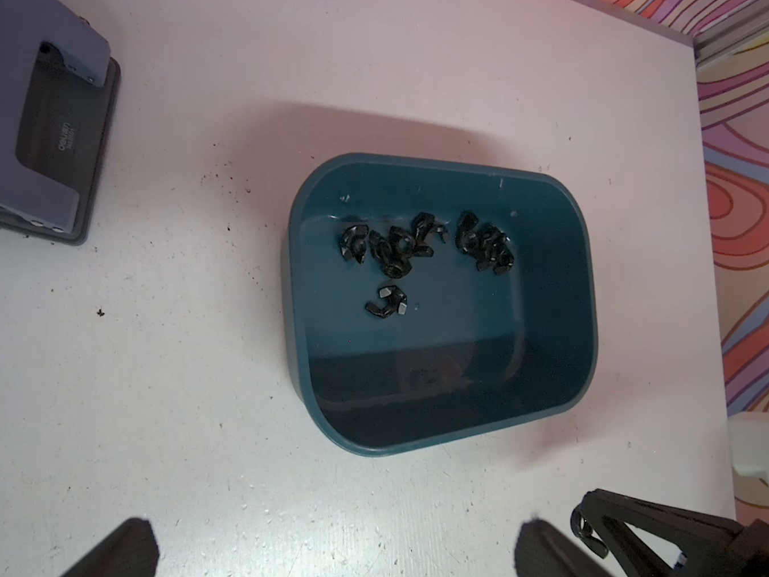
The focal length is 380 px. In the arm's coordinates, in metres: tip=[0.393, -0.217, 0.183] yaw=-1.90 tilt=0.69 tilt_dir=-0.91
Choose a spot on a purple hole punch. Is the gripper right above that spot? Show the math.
Purple hole punch: pixel (34, 120)
Where the gripper would land: (228, 432)
Offset right in the picture ≈ -0.106 m
Offset up in the picture ≈ 0.162 m
Picture right, in the arm's axes = (cos(yaw), sin(yaw)) = (cos(-1.90), sin(-1.90)) = (-0.323, -0.946)
Picture up, in the arm's axes = (-sin(yaw), cos(yaw)) = (0.946, -0.323)
Move = offset right × picture right + offset up × picture up = -0.106 × (-0.323, -0.946) + 0.162 × (0.946, -0.323) = (0.187, 0.048) m
Goal = tip + move = (0.393, -0.217) + (0.187, 0.048) = (0.580, -0.169) m
Distance to move = √(0.187² + 0.048²) = 0.193 m
Lined up (within 0.02 m)? 0.193 ≥ 0.02, so no
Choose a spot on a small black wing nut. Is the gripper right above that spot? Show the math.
Small black wing nut: pixel (585, 529)
Where the gripper would land: (228, 432)
Offset right in the picture ≈ 0.271 m
Offset up in the picture ≈ -0.083 m
Picture right, in the arm's axes = (cos(yaw), sin(yaw)) = (cos(-1.90), sin(-1.90)) = (-0.323, -0.946)
Picture up, in the arm's axes = (-sin(yaw), cos(yaw)) = (0.946, -0.323)
Move = offset right × picture right + offset up × picture up = 0.271 × (-0.323, -0.946) + (-0.083) × (0.946, -0.323) = (-0.166, -0.230) m
Goal = tip + move = (0.393, -0.217) + (-0.166, -0.230) = (0.227, -0.447) m
Distance to move = √((-0.166)² + (-0.230)²) = 0.284 m
Lined up (within 0.02 m)? 0.284 ≥ 0.02, so no
